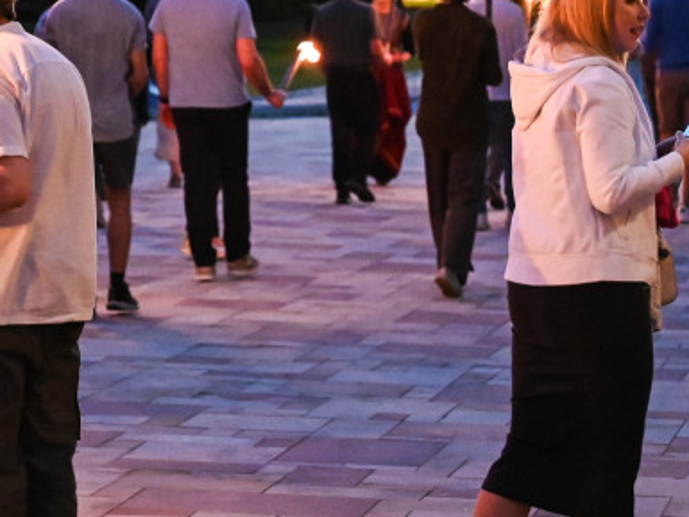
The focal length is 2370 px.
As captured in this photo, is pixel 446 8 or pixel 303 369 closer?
pixel 303 369

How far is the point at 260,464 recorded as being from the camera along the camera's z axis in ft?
27.3

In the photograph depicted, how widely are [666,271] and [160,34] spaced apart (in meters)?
7.36

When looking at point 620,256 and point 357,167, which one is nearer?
point 620,256

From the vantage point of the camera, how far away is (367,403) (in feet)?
31.5

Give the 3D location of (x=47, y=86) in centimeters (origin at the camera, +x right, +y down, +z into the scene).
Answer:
(-70, -41, 558)

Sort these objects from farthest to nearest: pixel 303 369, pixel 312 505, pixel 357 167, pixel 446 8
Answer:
1. pixel 357 167
2. pixel 446 8
3. pixel 303 369
4. pixel 312 505

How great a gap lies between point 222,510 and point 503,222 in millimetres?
9835

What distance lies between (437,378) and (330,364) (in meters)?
0.59

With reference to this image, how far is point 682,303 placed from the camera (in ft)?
41.8

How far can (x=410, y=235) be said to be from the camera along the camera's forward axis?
16110 mm

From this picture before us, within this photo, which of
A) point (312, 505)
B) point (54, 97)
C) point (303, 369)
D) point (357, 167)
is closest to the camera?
point (54, 97)

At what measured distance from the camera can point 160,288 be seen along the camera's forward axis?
1311cm

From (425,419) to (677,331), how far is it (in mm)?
2755

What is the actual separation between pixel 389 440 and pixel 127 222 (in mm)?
3699

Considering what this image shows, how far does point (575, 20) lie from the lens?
5.74m

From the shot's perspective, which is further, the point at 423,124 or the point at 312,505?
the point at 423,124

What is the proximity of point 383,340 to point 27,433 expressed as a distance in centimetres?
574

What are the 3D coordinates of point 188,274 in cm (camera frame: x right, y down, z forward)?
(-90, 9, 1375)

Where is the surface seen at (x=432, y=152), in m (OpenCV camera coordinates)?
(0.47, -0.57, 12.87)

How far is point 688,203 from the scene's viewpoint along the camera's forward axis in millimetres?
17406

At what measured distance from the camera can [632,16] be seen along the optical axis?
573 cm

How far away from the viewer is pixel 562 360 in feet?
18.9
